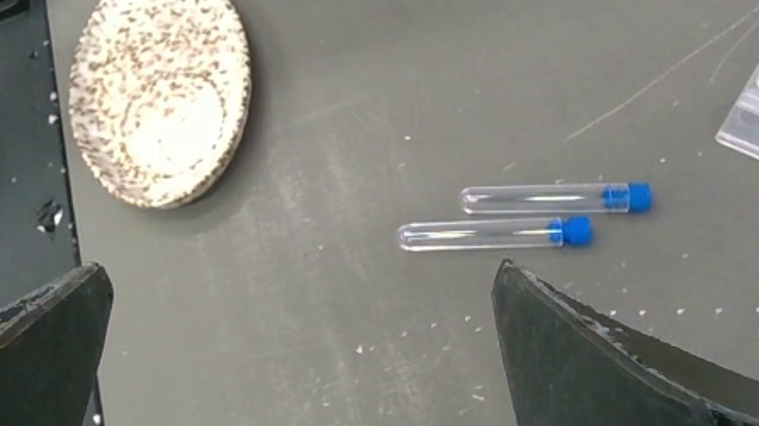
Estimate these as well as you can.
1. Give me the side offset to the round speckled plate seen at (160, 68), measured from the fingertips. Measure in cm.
9.0 to the left
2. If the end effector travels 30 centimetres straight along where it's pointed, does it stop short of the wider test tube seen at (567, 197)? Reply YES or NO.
NO
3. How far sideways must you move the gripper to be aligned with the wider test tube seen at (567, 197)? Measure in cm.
12.3 to the right
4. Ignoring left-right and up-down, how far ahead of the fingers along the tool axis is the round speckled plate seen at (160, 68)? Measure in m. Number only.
0.234
